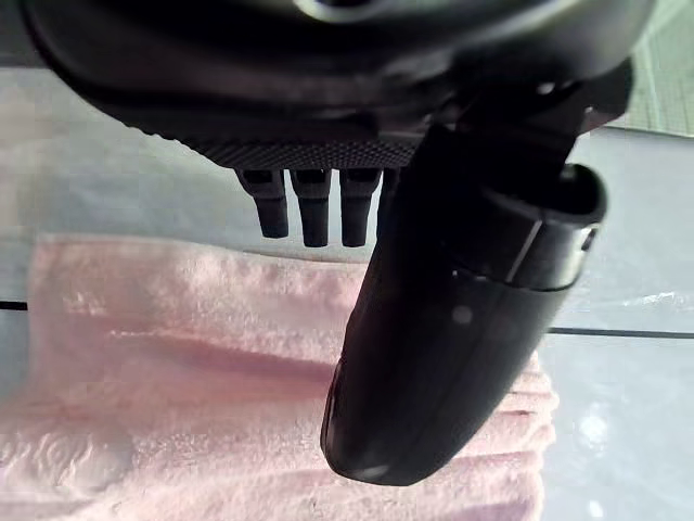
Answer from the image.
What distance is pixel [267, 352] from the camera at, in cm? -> About 20.2cm.
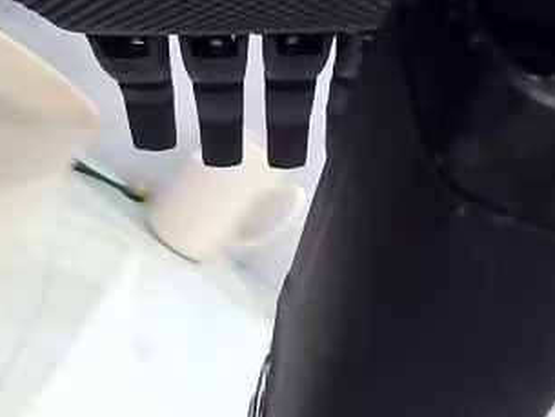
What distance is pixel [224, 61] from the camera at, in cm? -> About 12.9cm.
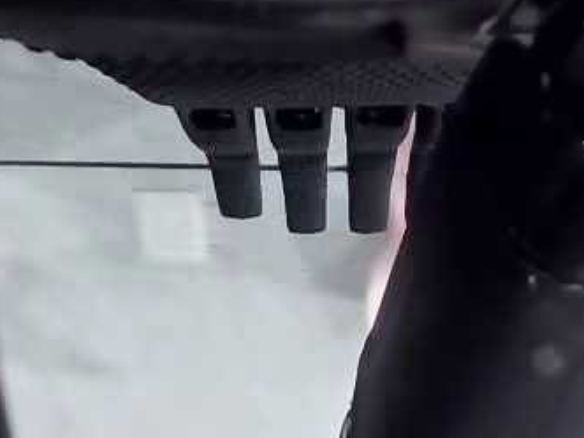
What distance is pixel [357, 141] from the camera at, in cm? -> About 13.7cm.
